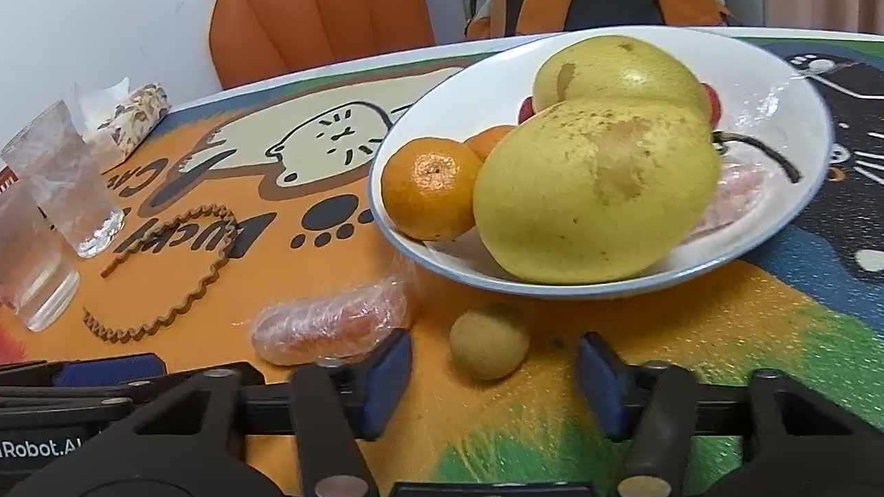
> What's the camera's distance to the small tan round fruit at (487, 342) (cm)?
16.5 centimeters
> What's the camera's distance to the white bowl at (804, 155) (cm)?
16.9 centimeters
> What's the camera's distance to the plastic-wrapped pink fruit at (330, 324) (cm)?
18.7 centimeters
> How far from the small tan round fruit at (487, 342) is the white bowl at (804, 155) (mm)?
136 millimeters
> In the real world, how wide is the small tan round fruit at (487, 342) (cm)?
2.8 centimeters
